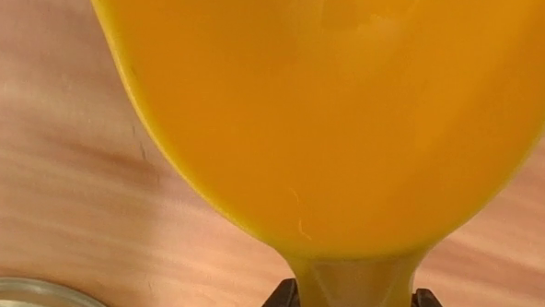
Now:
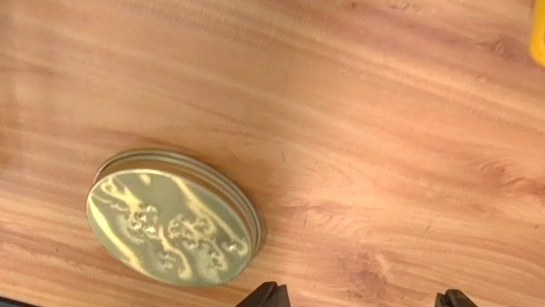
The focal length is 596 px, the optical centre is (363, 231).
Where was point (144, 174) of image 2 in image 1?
[8, 305]
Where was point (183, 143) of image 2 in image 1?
[47, 273]
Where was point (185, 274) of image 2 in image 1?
out of view
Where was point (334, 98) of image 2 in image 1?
[198, 249]
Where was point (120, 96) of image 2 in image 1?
out of view
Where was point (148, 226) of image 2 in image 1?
out of view
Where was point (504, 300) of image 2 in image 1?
out of view
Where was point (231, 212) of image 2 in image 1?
out of view
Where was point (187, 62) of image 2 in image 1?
[50, 219]
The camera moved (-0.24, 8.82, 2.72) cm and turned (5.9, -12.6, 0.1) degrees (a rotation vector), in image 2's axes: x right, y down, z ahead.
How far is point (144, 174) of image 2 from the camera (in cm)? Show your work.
Match in image 1: (8, 305)
Lens distortion: small
With the camera's turn undone = (8, 305) rotated by (-5.9, 12.6, -0.1) degrees = (163, 359)
Disparity in y = 359 − 174 = 185 px
Pixels from centre = 359 − 231 = 128 px
Depth = (focal length × move down − pixels from centre × move ahead) ÷ disparity = (596 × 8.82 − 128 × 2.72) ÷ 185 = (5256.72 − 348.16) ÷ 185 = 4908.56 ÷ 185 = 26.5 cm
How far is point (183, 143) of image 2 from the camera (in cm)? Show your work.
Match in image 1: (47, 273)
Lens distortion: small
With the camera's turn undone = (47, 273) rotated by (-5.9, 12.6, -0.1) degrees = (197, 330)
Disparity in y = 330 − 143 = 187 px
Pixels from centre = 330 − 231 = 99 px
Depth = (focal length × move down − pixels from centre × move ahead) ÷ disparity = (596 × 8.82 − 99 × 2.72) ÷ 187 = (5256.72 − 269.28) ÷ 187 = 4987.44 ÷ 187 = 26.7 cm
